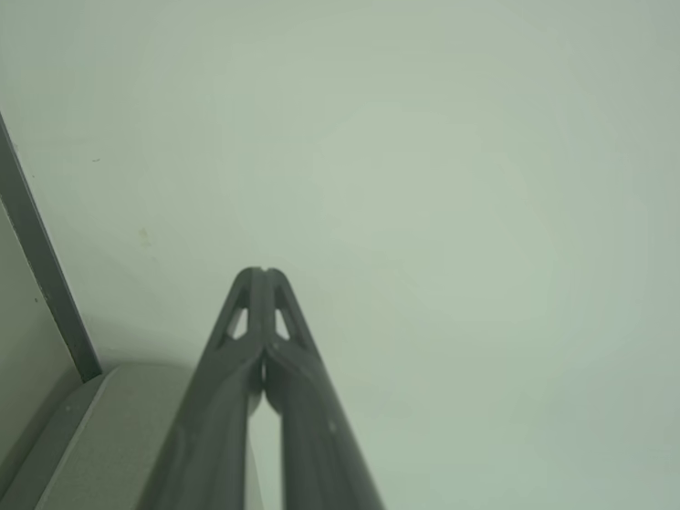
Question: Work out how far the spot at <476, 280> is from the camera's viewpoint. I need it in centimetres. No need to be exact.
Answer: 71

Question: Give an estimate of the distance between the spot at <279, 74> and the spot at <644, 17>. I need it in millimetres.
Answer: 409

